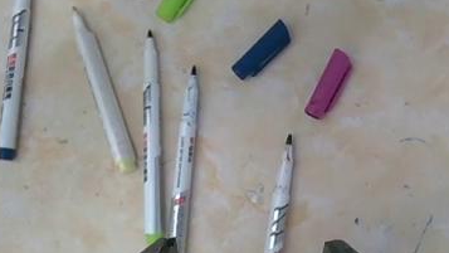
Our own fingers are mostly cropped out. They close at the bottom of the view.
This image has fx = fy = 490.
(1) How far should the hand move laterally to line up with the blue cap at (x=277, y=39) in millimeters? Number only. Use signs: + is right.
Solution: 12
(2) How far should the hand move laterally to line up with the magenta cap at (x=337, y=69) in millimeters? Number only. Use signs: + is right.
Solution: 48
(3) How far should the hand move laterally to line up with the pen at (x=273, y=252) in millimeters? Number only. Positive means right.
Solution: 10
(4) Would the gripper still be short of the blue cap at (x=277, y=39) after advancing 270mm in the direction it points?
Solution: no
